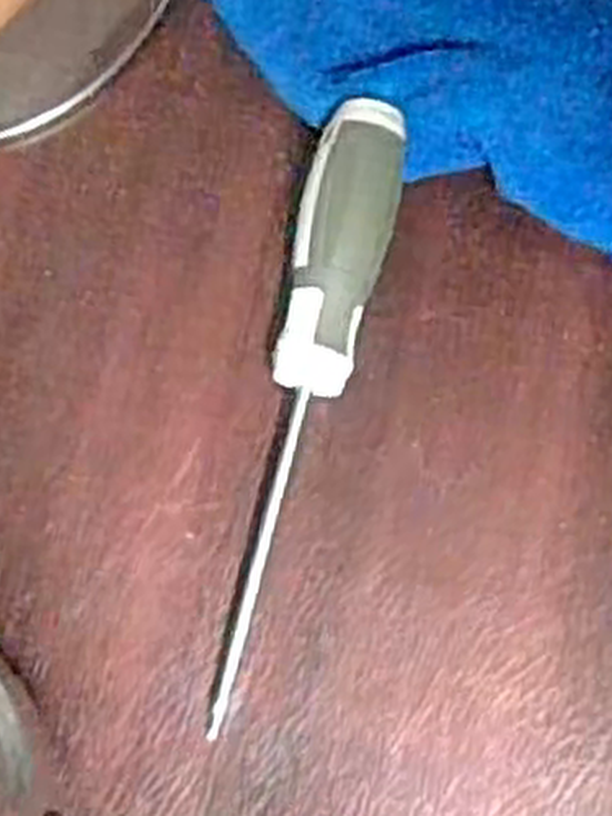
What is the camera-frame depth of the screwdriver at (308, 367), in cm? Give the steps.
Edge pixels: (361, 97), (219, 734)
True span across the line of sight ≈ 18.8 cm
Apparent span = √((361 − 219)² + (734 − 97)²) = 653 px
Focal length ≈ 1250 px
Distance from the camera = focal length × true span ÷ apparent span = 1250 × 18.8 ÷ 653 = 36.0 cm
